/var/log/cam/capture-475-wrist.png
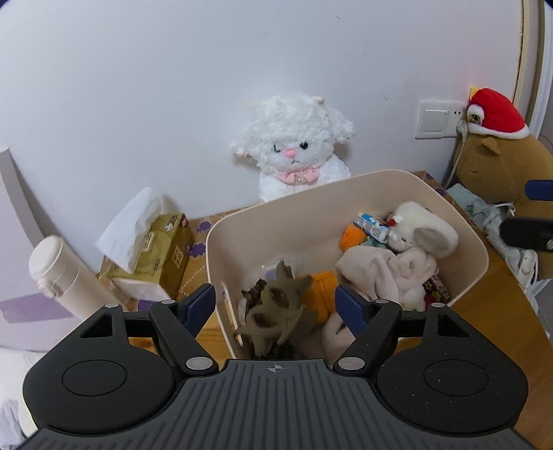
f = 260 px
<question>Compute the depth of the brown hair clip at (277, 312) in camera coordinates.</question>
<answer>21.5 cm.</answer>
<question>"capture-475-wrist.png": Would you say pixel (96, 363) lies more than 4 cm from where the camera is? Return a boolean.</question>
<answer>True</answer>
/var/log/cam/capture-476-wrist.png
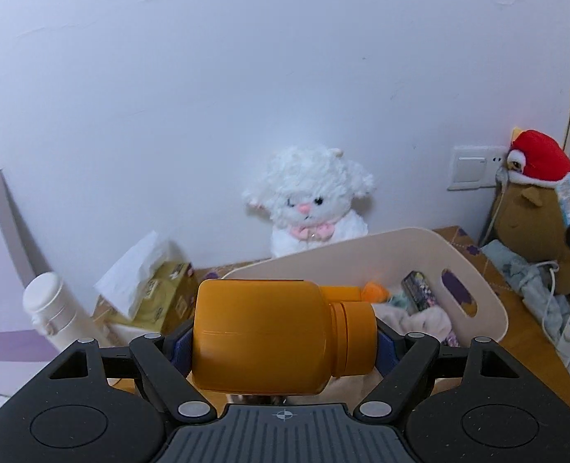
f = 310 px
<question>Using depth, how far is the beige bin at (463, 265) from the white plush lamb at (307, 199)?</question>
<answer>20.7 cm.</answer>
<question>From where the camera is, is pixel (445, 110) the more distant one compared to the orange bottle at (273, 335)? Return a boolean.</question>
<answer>True</answer>
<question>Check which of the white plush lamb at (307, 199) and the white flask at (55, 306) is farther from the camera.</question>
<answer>The white plush lamb.</answer>
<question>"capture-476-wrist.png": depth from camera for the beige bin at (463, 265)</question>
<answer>32.6 cm.</answer>
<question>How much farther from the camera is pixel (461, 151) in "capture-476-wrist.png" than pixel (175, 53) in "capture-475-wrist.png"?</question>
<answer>19.4 cm.</answer>
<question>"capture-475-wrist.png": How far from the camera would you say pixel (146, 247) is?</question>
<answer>34.9 cm.</answer>
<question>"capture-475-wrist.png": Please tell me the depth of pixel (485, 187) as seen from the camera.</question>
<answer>39.9 cm.</answer>
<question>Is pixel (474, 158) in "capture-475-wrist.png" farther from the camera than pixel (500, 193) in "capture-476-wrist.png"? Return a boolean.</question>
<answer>False</answer>
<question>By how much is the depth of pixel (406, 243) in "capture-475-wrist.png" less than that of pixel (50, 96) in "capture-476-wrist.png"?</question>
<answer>5.5 cm.</answer>
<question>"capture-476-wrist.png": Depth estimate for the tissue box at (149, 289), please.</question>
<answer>40.4 cm.</answer>
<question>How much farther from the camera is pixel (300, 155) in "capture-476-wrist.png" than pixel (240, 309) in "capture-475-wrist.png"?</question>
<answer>7.0 cm.</answer>
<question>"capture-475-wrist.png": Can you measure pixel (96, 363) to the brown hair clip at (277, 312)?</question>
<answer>17.5 cm.</answer>
